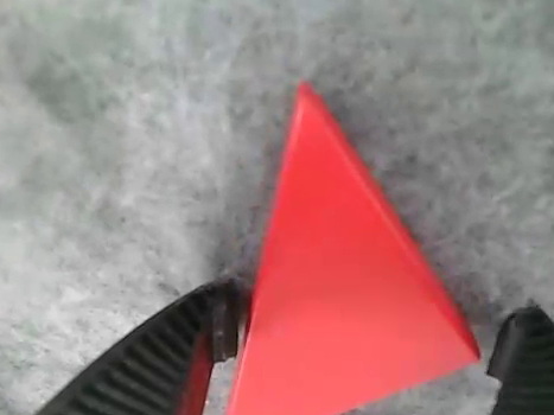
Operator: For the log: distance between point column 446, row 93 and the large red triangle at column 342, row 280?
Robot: approximately 39 mm
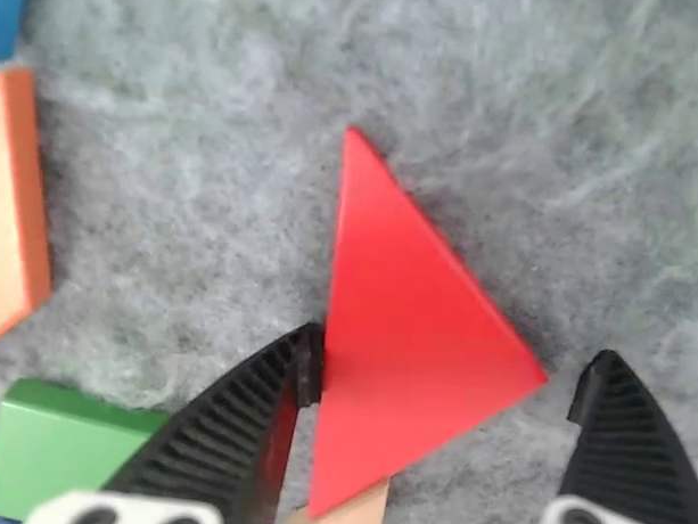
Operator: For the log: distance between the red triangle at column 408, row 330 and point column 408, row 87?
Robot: approximately 49 mm
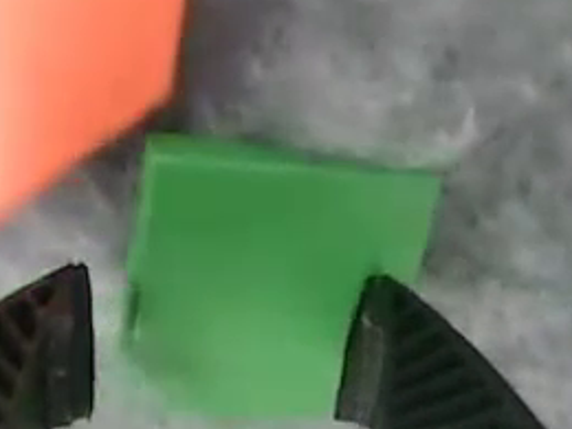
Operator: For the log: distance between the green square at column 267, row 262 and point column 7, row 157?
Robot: approximately 34 mm
